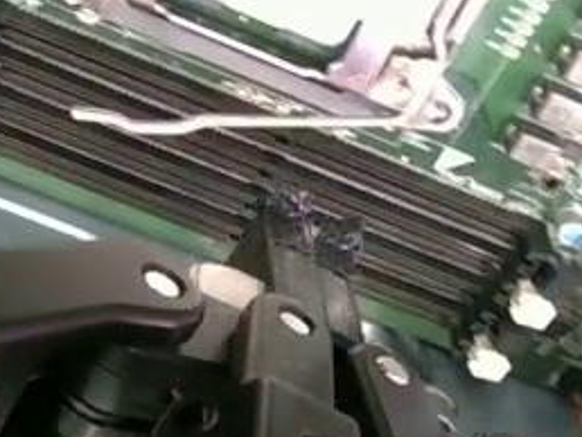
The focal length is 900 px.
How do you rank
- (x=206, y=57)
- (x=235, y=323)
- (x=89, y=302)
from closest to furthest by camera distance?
1. (x=89, y=302)
2. (x=235, y=323)
3. (x=206, y=57)

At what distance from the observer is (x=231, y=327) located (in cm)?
12.0

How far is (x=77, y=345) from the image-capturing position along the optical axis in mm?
99

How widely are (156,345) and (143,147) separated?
0.12m

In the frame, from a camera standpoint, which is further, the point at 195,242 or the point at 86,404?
the point at 195,242

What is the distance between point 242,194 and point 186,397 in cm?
11.6

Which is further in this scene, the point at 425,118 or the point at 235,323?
the point at 425,118

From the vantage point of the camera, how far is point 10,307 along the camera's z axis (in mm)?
91

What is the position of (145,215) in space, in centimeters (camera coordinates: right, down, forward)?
(-3.7, -0.1, 22.8)

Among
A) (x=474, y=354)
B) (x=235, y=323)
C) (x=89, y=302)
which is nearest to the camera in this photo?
(x=89, y=302)

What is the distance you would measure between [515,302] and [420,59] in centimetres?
6.2

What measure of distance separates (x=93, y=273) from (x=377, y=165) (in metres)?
0.12

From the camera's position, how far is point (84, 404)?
0.10 m

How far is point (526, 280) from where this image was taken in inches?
8.51

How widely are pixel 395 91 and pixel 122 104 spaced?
2.46 inches

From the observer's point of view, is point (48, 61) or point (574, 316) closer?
point (48, 61)

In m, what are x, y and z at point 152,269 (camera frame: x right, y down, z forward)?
(-0.018, 0.007, 0.114)

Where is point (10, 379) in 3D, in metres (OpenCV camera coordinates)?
(-0.030, 0.017, 0.093)

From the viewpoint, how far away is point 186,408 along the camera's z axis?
111 mm

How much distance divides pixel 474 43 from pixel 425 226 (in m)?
0.05

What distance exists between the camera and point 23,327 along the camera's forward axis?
0.09 metres

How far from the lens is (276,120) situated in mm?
210

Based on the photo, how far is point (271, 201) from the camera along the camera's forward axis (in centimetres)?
16.1
